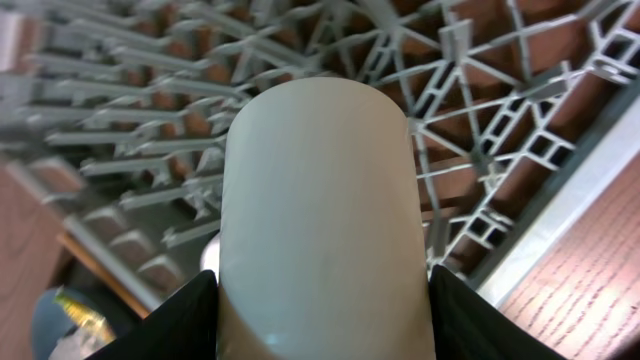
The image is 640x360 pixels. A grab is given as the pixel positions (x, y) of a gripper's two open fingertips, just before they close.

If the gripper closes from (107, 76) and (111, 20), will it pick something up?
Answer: No

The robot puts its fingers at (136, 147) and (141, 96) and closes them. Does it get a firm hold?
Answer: No

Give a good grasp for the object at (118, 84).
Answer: [[113, 102], [118, 69]]

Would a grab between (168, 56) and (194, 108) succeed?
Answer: No

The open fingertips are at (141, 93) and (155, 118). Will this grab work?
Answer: No

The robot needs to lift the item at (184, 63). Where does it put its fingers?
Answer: [[143, 47], [157, 72]]

